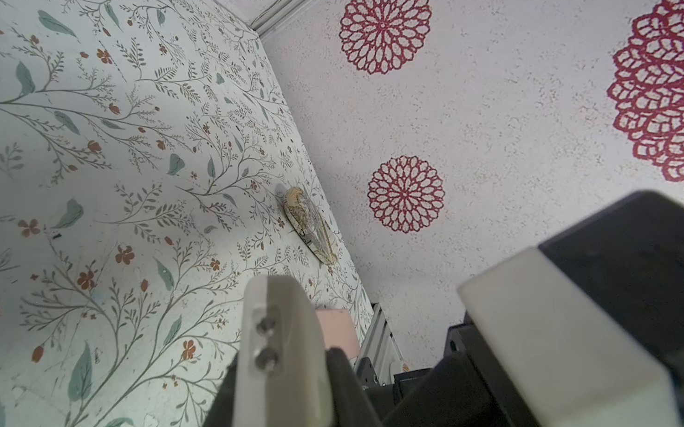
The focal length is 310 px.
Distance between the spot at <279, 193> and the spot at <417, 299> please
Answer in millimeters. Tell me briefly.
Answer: 447 mm
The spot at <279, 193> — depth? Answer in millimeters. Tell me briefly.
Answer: That's 531 mm.
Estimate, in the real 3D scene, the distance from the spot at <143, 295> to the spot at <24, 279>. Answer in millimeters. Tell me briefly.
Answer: Around 83 mm.
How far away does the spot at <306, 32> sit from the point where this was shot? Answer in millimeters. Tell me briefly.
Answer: 771 mm, roughly.
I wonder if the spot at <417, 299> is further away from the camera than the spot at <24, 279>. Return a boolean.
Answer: True
